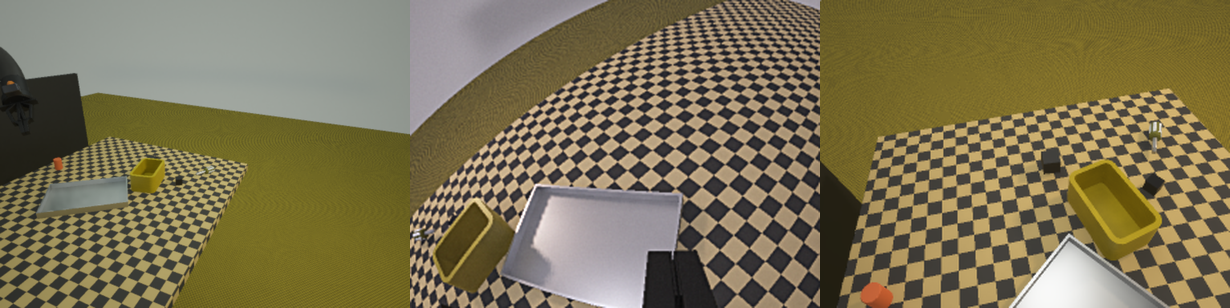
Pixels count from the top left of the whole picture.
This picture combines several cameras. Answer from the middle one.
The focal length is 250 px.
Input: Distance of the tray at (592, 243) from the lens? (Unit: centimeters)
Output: 32.2cm.
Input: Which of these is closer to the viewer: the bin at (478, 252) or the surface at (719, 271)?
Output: I'd say the surface at (719, 271).
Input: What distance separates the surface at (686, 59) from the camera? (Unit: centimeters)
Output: I'd say 55.3cm.
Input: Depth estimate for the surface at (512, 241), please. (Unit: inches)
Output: 13.5in or so.
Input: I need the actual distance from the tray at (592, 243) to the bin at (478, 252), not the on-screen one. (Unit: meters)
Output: Roughly 0.172m in a straight line.
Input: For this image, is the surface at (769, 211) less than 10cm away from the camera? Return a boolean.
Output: False
